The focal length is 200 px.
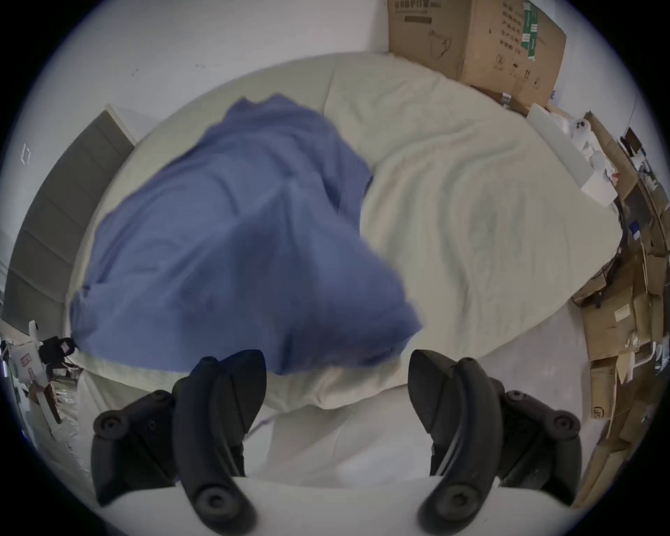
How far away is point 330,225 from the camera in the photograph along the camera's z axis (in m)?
0.20

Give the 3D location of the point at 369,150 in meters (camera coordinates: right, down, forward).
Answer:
(0.042, -0.141, 0.209)

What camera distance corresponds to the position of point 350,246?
7.75 inches

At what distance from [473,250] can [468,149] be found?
6.77 inches

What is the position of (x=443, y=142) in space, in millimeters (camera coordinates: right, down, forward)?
(150, -174, 211)

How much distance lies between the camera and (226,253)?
225 mm

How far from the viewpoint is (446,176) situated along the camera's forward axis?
18.7cm

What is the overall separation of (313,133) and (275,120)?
0.10m

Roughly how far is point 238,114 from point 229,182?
241mm

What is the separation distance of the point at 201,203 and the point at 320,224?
0.17 metres

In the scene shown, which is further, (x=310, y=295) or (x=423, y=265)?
(x=310, y=295)

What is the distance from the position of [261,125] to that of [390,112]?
21.0cm

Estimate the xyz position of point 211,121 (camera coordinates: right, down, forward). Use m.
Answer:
(-0.296, -0.352, 0.329)

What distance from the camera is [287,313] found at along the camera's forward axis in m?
0.19

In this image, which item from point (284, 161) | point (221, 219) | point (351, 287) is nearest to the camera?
point (351, 287)

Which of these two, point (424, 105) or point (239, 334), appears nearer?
point (239, 334)

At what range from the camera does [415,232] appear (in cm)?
16.5

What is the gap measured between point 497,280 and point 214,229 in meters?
0.34

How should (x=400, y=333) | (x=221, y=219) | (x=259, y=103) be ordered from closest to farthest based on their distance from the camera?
(x=400, y=333)
(x=221, y=219)
(x=259, y=103)

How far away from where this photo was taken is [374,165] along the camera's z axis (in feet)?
0.65

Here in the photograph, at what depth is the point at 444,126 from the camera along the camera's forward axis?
0.23 m

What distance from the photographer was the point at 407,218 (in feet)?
0.56

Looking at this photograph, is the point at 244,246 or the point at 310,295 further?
the point at 244,246
